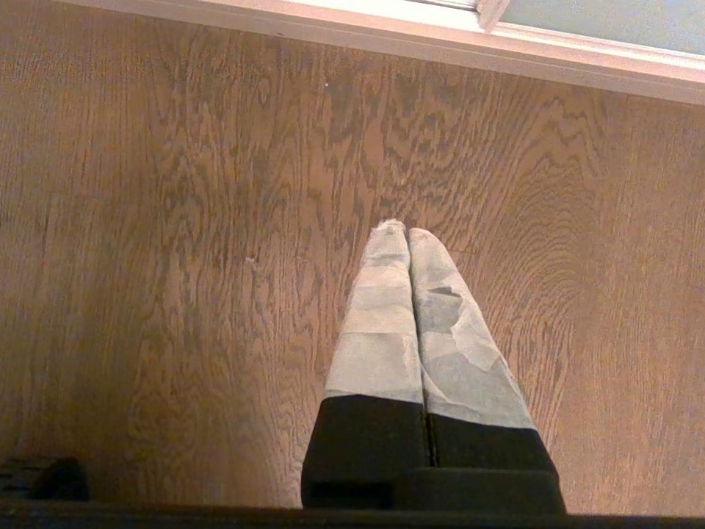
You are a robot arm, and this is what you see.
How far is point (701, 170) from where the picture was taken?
56.5 centimeters
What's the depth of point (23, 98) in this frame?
55.0 centimeters
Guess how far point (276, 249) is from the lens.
55.9 centimeters
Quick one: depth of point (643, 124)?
56.1 centimeters
